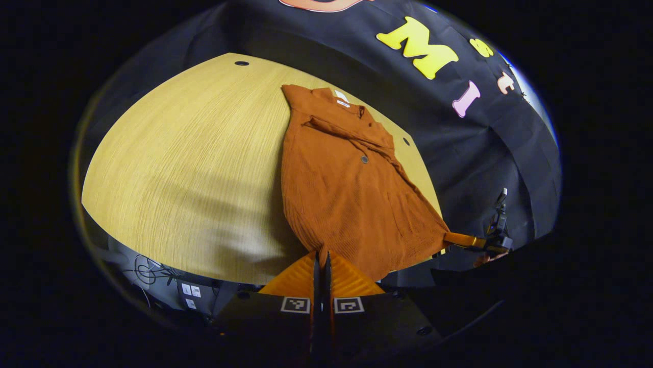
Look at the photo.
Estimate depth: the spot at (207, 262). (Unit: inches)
The camera is 5.6 in from the spot at (207, 262).

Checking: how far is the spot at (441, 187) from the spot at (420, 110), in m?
The distance is about 0.608 m.

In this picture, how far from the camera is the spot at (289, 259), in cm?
It's about 20.4 cm away.

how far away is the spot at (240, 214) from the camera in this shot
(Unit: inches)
About 7.8 in from the camera.

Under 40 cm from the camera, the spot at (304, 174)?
Yes.

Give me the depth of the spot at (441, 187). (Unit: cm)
92.0 cm from the camera.

